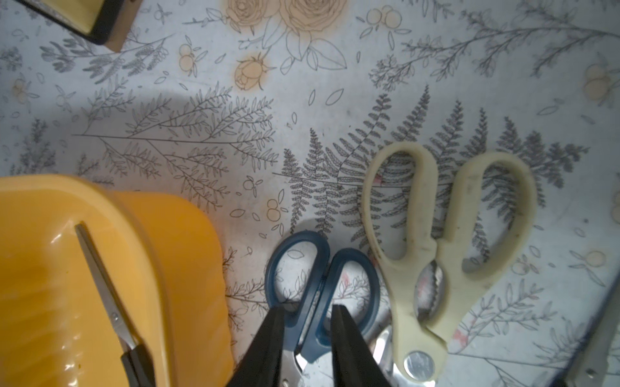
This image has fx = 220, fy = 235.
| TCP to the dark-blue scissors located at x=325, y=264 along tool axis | 34 mm |
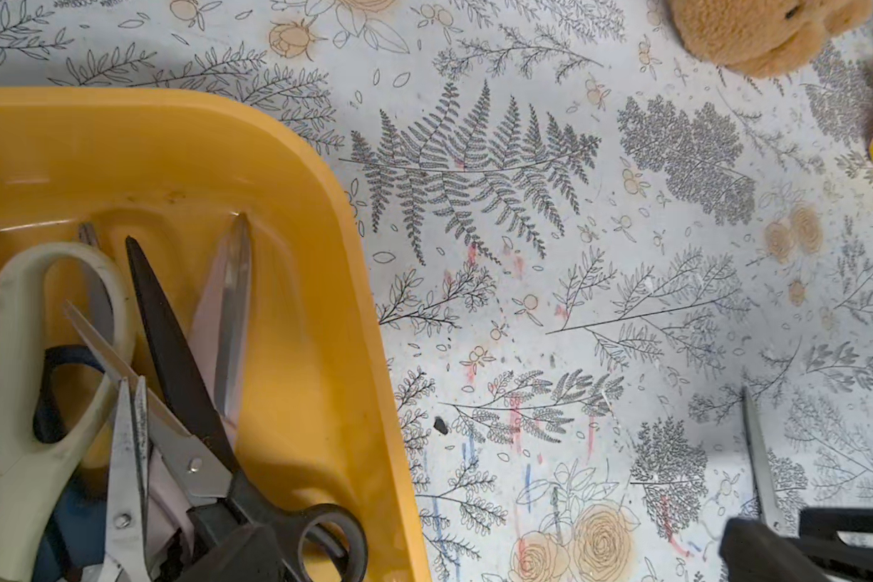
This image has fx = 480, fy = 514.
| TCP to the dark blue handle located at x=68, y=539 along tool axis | 40 mm |
